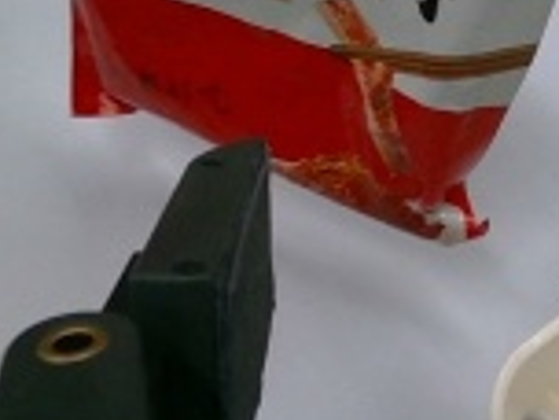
<question>Guess how far the point at <343, 248> is from the lens.</question>
<answer>269 mm</answer>
<question>Out of the point at <27, 93> and the point at <233, 230>, which is closer in?</question>
<answer>The point at <233, 230></answer>
<question>For this image, determine the depth of the point at <200, 399>.</question>
<answer>75 mm</answer>
<question>Quick one: the point at <505, 241> or the point at <490, 82>, which is farther out from the camera?</question>
<answer>The point at <505, 241></answer>
<question>What distance is the point at <200, 329> from the camera at?</question>
<answer>73 mm</answer>
